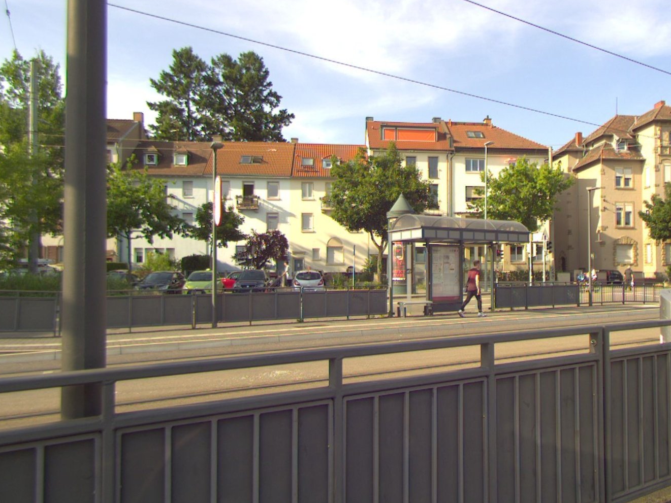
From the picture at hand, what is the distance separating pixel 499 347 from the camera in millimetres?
9221

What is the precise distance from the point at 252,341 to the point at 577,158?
170 ft

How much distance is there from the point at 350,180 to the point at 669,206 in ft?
87.5

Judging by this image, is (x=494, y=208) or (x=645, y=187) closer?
(x=494, y=208)

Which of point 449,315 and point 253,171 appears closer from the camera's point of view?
point 449,315

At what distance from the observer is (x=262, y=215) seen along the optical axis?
48847 millimetres

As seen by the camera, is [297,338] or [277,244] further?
[277,244]

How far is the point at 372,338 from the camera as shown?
1076 centimetres

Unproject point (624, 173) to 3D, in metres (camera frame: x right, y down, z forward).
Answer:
(29.90, -7.77, 49.11)

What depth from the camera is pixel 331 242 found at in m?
48.9

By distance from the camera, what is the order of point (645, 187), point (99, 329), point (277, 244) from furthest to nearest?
point (645, 187) > point (277, 244) > point (99, 329)

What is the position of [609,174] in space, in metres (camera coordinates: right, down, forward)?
(28.19, -7.68, 48.94)

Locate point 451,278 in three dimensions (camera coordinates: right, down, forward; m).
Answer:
(3.91, 0.87, 16.51)

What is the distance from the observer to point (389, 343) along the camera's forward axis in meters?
10.0

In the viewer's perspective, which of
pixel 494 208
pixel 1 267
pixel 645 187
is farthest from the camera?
pixel 645 187

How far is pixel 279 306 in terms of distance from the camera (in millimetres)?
13989

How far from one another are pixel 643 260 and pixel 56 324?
171 ft

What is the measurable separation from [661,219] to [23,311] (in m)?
44.5

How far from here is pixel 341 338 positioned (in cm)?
1100

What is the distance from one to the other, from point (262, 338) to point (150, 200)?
16.0 meters

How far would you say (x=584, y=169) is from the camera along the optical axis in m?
51.6

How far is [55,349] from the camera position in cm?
928

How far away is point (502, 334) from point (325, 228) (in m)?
38.3
